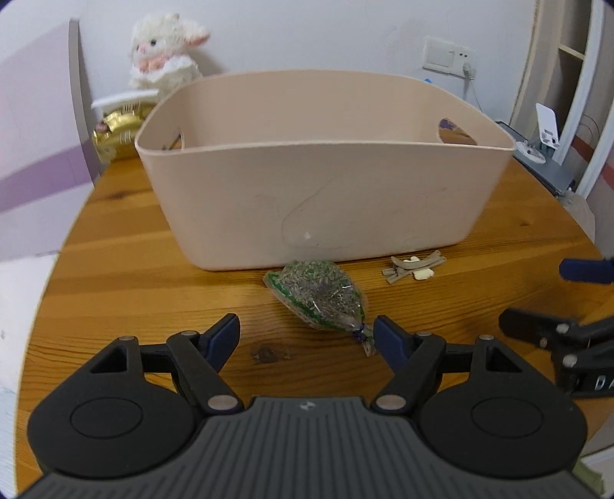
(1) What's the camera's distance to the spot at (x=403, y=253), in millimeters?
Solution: 247mm
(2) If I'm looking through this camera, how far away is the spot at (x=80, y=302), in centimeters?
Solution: 20.0cm
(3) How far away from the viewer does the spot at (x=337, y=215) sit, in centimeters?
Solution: 18.5cm
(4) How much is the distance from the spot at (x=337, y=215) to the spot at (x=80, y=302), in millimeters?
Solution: 240mm
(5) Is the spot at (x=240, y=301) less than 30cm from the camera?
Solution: yep
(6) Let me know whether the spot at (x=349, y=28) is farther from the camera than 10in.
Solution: yep
